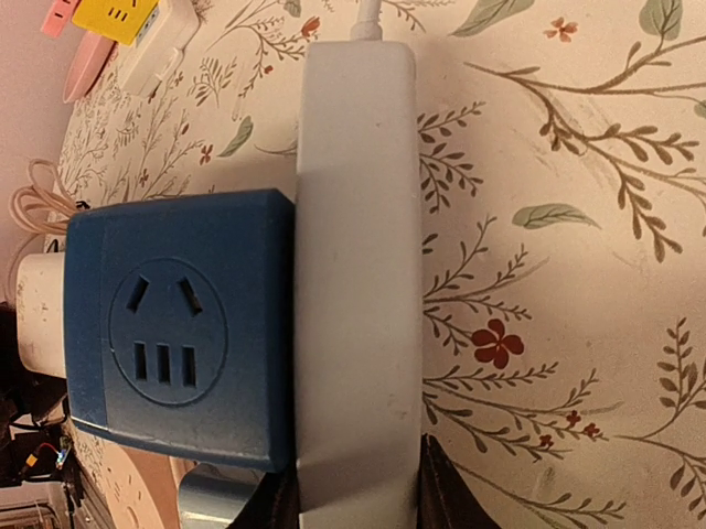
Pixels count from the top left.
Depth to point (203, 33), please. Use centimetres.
22.0 cm.

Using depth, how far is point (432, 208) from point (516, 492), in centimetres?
9.1 cm.

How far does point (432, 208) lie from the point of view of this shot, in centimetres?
11.5 cm.

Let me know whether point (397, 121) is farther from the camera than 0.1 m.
No.

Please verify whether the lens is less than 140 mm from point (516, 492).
Yes.

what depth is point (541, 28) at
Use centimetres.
9.7 cm.

